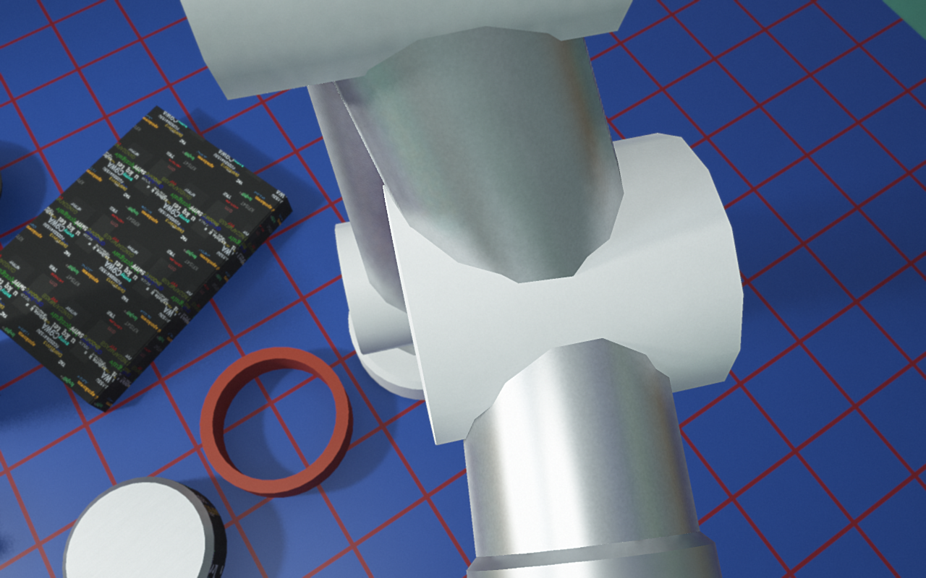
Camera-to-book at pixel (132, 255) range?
511 mm
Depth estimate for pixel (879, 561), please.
463 mm
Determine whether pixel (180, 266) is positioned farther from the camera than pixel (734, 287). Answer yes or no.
yes
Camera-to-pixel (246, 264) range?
534 mm
